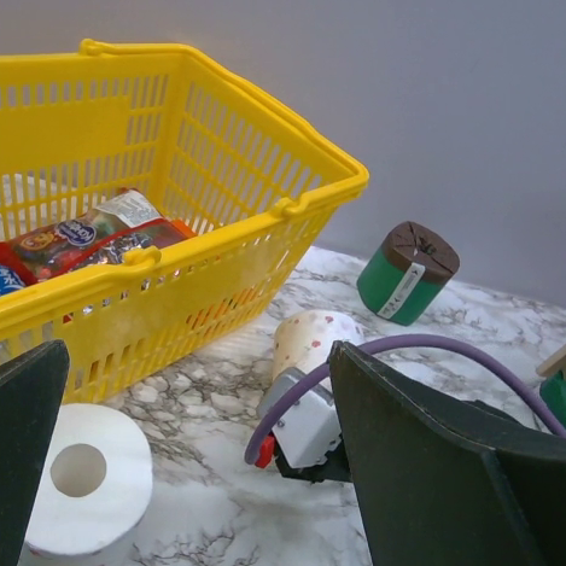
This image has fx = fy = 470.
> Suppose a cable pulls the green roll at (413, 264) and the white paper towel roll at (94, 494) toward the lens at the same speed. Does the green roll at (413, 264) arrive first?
no
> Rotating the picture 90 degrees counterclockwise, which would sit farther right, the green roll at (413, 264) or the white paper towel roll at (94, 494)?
the white paper towel roll
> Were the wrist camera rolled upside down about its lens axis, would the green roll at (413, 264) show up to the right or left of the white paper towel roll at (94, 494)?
left
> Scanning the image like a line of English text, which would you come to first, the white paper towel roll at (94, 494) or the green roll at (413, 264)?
the white paper towel roll
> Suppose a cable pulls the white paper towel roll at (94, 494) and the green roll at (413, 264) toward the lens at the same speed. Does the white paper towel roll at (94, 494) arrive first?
yes
